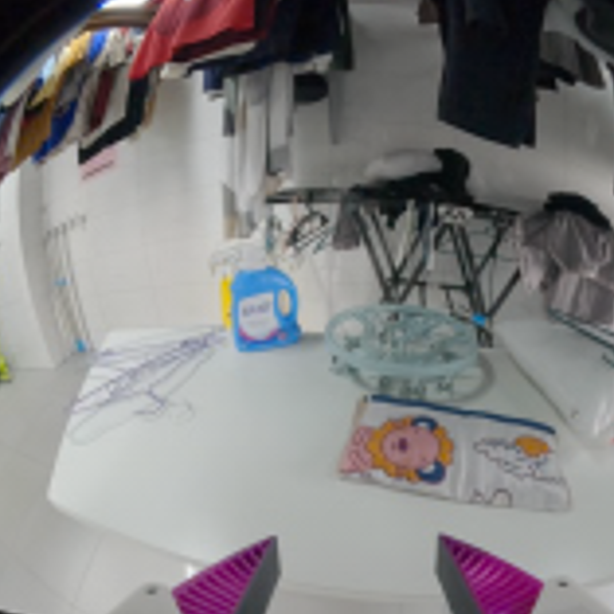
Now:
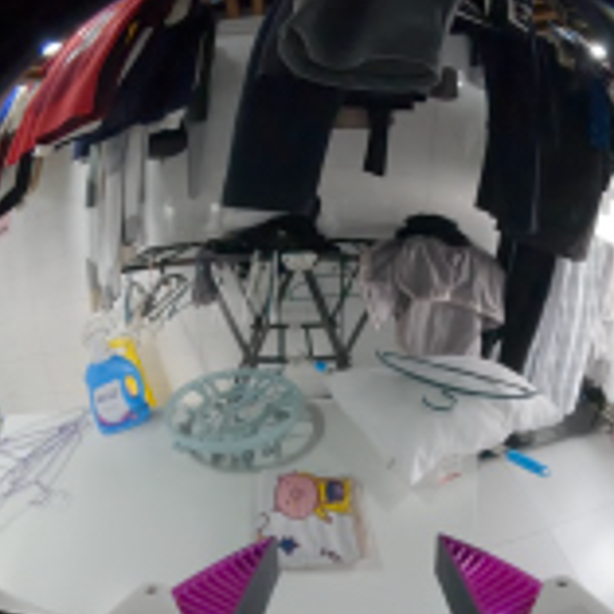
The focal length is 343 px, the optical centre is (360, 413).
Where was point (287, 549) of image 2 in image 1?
[473, 484]
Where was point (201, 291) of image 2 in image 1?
[342, 235]
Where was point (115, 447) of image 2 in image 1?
[256, 365]
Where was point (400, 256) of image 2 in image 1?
[553, 226]
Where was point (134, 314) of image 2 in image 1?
[276, 245]
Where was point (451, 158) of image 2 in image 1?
[581, 145]
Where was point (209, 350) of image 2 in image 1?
[338, 299]
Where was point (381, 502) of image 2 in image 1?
[558, 453]
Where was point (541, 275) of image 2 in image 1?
out of view
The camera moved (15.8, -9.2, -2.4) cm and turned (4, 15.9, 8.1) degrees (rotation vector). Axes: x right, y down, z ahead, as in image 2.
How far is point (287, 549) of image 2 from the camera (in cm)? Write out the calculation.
Match in image 1: (473, 484)
Lens distortion: too large to triangulate
Depth by eye ≈ 49.8 cm
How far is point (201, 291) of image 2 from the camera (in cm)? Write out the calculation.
Match in image 1: (342, 235)
Lens distortion: too large to triangulate
Depth by eye ≈ 129.7 cm
